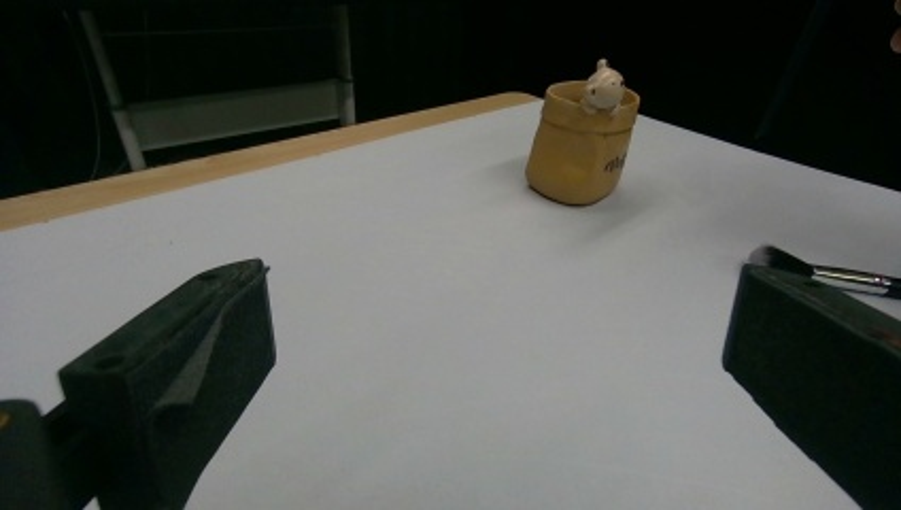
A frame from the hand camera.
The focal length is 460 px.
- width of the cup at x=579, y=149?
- 7.3 centimetres
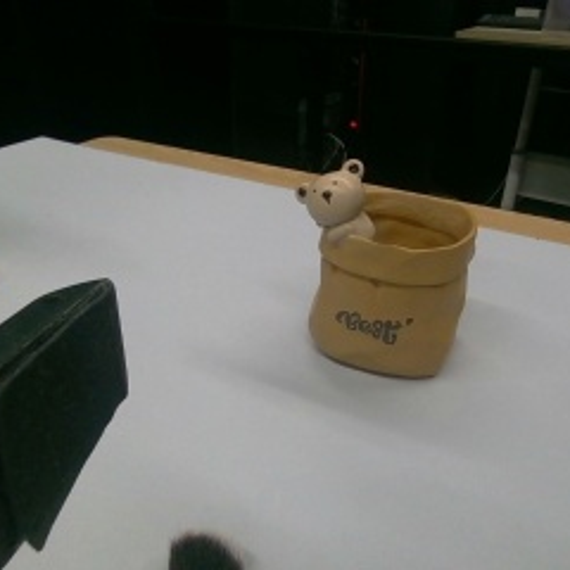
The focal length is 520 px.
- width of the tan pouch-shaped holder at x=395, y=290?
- 7.1 centimetres
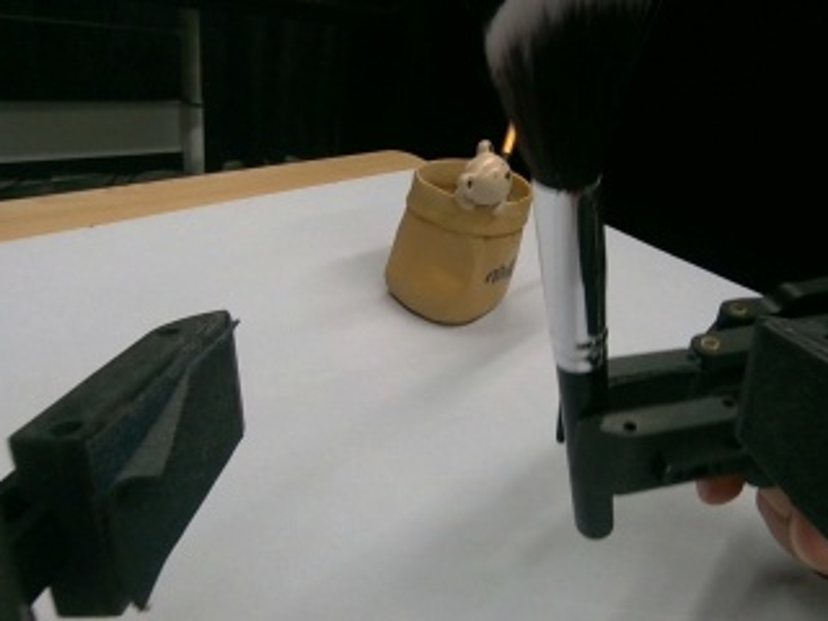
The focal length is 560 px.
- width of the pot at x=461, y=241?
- 7.1 centimetres
